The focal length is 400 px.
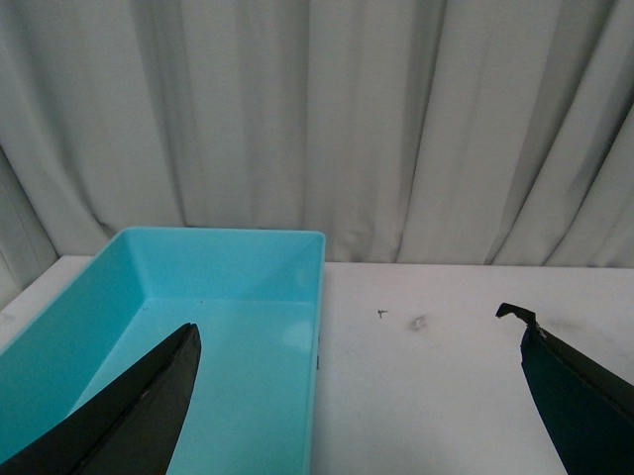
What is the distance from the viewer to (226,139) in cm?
47.8

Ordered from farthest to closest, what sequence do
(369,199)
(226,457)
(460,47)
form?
(369,199), (460,47), (226,457)

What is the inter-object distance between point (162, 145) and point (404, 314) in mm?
366

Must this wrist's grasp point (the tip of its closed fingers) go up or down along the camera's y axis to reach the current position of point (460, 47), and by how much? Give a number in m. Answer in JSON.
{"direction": "up", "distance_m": 0.218}

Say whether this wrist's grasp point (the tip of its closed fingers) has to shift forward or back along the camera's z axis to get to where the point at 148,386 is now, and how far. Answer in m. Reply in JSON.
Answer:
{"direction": "back", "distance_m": 0.027}

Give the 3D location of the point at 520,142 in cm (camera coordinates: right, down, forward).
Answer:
(23.7, -11.8, 45.5)

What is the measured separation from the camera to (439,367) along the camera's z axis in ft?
1.40

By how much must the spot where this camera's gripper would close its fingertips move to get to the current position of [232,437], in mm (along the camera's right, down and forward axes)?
(-84, 153, 250)

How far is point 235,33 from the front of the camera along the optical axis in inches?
16.10

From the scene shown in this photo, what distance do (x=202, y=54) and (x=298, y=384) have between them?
1.190ft

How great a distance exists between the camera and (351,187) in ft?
1.67

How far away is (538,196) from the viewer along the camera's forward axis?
1.643 feet

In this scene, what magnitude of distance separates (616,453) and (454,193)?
18.03 inches

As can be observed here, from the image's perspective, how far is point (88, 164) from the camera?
51.5 cm

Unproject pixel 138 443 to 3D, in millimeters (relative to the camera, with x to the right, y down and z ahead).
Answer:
(-33, 37, 73)

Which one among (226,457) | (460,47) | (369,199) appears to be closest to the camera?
(226,457)

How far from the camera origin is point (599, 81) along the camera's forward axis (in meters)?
0.41

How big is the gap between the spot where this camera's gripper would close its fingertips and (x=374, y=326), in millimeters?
392

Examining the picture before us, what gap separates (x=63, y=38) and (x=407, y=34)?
1.208 ft

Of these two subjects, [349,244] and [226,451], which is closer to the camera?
[226,451]

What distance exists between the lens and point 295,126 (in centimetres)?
47.3

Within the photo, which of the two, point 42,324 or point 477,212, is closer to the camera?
point 42,324

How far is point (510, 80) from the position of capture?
0.41 metres

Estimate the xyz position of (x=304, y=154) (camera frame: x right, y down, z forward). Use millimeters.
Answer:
(-15, -110, 493)

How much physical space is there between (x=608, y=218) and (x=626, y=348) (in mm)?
171

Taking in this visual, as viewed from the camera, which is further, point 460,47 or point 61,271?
point 61,271

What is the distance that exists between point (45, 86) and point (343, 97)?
0.35 metres
